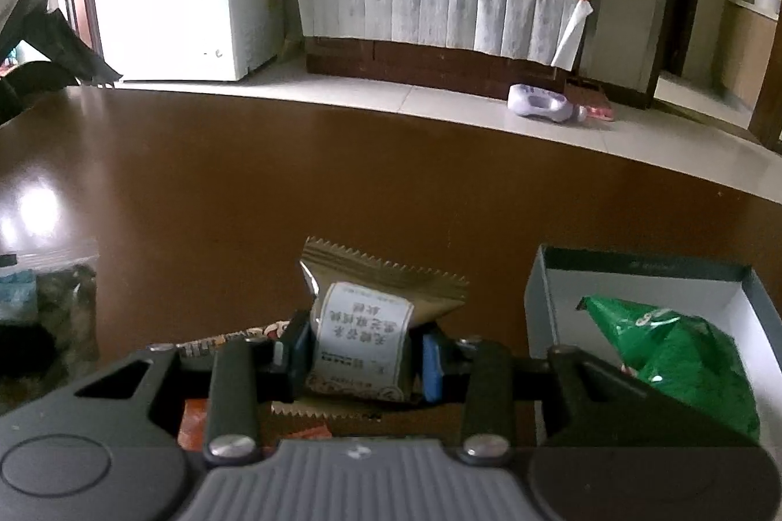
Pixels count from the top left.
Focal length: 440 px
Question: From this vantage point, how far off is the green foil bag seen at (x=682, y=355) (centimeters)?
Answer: That's 13.6 cm.

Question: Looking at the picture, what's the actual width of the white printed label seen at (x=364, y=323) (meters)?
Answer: That'd be about 0.025 m.

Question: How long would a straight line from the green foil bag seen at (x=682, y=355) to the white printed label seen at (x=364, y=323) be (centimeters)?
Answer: That's roughly 13.7 cm.

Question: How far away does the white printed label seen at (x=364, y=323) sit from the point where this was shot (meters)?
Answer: Depth: 0.124 m.

